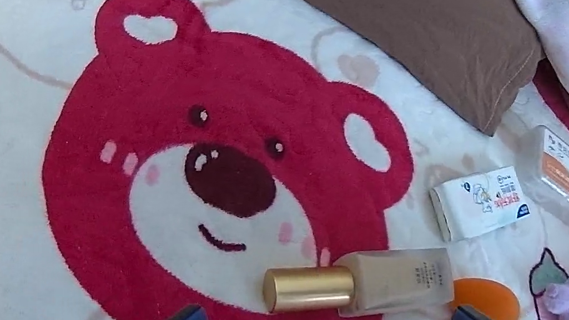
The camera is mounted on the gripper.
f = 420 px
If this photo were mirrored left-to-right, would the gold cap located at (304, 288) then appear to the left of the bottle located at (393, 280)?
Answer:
No
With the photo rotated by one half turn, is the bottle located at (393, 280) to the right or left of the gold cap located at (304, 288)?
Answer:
Left
